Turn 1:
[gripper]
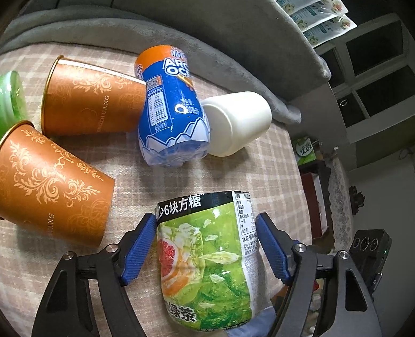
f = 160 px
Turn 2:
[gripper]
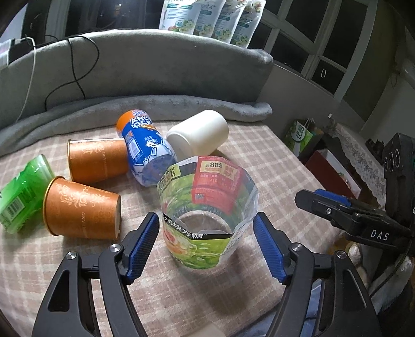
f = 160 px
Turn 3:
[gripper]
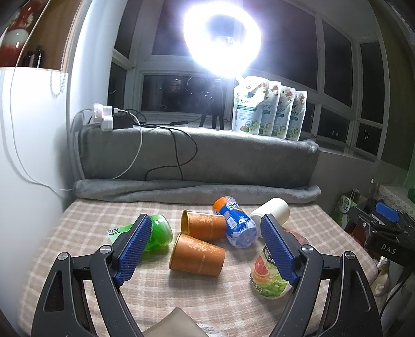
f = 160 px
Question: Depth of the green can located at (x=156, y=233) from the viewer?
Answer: 26.7 centimetres

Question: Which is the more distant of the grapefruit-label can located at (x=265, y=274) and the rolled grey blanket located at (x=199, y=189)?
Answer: the rolled grey blanket

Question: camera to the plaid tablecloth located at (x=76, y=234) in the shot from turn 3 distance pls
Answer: 26.0 centimetres

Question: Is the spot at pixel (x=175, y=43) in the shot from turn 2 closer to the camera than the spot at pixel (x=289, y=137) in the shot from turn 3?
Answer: yes

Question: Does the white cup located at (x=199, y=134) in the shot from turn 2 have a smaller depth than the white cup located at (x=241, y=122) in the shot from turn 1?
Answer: no

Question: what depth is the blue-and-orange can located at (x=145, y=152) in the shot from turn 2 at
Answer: 18.8 centimetres

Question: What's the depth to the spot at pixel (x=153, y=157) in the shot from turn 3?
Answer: 44.1 centimetres

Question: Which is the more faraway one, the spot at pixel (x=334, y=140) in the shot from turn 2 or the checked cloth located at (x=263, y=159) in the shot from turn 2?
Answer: the spot at pixel (x=334, y=140) in the shot from turn 2

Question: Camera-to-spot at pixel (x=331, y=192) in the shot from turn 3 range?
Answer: 60.0 centimetres

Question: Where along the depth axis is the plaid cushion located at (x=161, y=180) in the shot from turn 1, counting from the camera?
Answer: 16.0 centimetres

